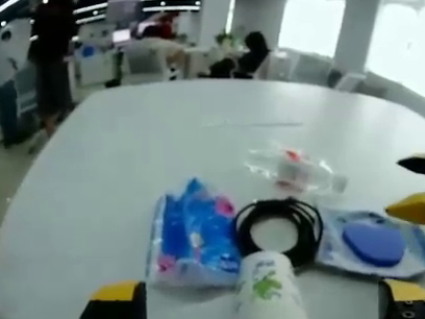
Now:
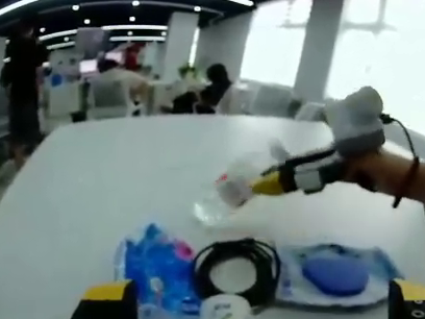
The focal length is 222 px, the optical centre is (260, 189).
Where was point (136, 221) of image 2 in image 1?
[177, 177]
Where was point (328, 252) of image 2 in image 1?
[368, 220]
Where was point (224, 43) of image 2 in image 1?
[261, 12]
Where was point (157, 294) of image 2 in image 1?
[196, 250]
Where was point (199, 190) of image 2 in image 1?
[241, 150]
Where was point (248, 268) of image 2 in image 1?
[289, 229]
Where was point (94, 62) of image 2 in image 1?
[127, 31]
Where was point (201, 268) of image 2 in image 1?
[242, 226]
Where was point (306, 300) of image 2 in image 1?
[345, 266]
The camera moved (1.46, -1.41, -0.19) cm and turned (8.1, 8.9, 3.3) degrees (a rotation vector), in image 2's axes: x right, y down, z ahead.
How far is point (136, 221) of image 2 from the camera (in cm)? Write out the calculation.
In image 1: (177, 177)
Lens distortion: too large to triangulate
Estimated depth ≈ 32.0 cm
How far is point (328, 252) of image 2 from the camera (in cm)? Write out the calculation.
In image 1: (368, 220)
Lens distortion: too large to triangulate
Estimated depth ≈ 33.9 cm
